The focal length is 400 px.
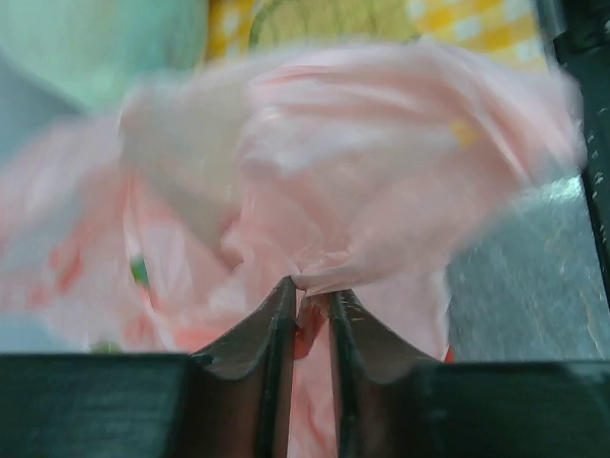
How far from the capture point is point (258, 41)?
54.3cm

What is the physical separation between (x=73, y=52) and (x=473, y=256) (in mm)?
513

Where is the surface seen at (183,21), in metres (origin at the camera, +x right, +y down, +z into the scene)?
(-0.156, -0.268, 0.518)

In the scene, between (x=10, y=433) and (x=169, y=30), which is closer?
(x=10, y=433)

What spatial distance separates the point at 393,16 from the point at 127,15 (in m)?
0.31

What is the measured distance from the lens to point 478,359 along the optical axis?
1.305 ft

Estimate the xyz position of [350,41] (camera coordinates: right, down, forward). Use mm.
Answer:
(55, -230, 487)

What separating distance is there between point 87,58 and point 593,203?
1.894ft

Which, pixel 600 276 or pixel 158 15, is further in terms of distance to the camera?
pixel 158 15

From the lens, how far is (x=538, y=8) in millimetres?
412

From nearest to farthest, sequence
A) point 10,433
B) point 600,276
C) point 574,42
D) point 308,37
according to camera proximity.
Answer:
point 10,433 < point 600,276 < point 574,42 < point 308,37

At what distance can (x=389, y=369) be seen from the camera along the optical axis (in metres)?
0.07

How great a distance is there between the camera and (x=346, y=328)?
0.307ft

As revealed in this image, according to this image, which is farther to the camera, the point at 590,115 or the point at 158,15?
the point at 158,15

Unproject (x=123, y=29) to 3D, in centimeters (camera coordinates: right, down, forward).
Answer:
(-21.3, -23.3, 47.1)

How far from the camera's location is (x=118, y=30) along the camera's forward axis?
1.539 ft

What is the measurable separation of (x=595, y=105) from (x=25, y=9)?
23.93 inches

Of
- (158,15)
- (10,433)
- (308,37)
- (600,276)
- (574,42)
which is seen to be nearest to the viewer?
(10,433)

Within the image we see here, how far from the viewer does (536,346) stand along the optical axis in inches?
14.82

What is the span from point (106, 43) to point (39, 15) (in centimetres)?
6.8

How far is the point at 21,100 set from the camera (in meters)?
0.65

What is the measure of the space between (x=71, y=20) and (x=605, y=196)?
23.15 inches

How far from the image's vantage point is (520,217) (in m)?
0.40
